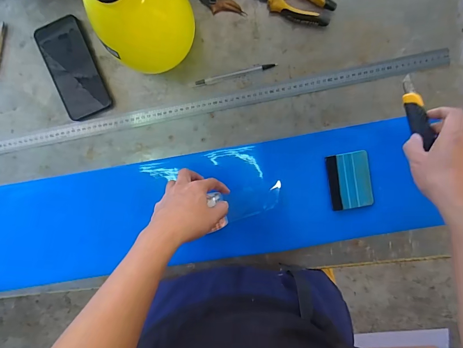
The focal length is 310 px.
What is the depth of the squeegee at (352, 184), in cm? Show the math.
Edges: (345, 153), (354, 208)
Actual span across the line of sight ~ 9.9 cm
Span in pixels = sqrt((354 - 345)**2 + (208 - 153)**2) = 56 px
Depth = focal length * actual span / span in pixels = 310 * 9.9 / 56 = 54.8 cm
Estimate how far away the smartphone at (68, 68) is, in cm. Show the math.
Edges: (53, 21), (95, 114)
Actual span across the line of sight ~ 17.8 cm
Span in pixels = sqrt((95 - 53)**2 + (114 - 21)**2) = 102 px
Depth = focal length * actual span / span in pixels = 310 * 17.8 / 102 = 54.1 cm
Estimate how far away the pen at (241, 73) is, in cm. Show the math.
Edges: (195, 84), (277, 64)
Actual span across the line of sight ~ 14.5 cm
Span in pixels = sqrt((277 - 195)**2 + (84 - 64)**2) = 84 px
Depth = focal length * actual span / span in pixels = 310 * 14.5 / 84 = 53.5 cm
